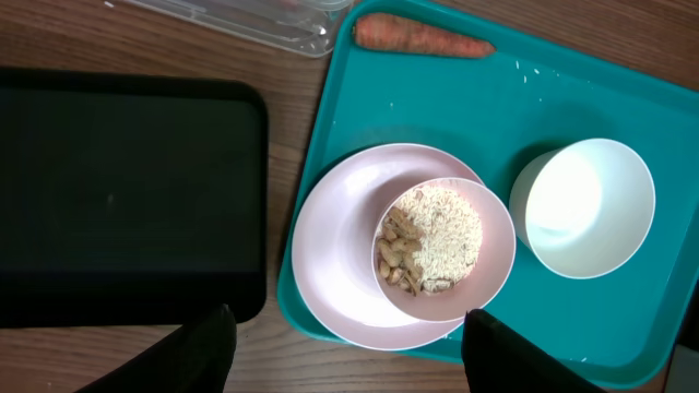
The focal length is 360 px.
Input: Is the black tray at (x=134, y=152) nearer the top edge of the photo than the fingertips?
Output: yes
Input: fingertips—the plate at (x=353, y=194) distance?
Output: 21.2 cm
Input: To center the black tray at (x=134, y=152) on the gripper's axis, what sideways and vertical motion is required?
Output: 17.5 cm to the left / 2.1 cm down
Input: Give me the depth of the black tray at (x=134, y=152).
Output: 28.7 cm
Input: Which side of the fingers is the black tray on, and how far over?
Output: 17.5 cm to the left
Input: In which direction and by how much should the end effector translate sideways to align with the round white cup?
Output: 22.2 cm to the right
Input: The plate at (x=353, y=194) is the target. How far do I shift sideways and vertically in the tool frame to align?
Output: 0.3 cm to the right / 5.9 cm down
